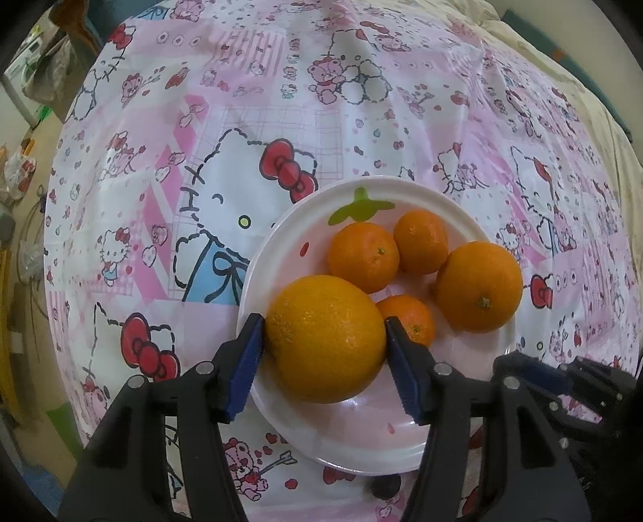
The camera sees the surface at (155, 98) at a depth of 16 centimeters.
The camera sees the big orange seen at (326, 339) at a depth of 9 centimeters.
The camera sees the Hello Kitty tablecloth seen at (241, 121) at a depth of 17 centimeters.
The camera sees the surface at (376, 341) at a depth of 10 centimeters.
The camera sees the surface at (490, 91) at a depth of 24 centimeters.
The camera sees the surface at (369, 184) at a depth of 16 centimeters.
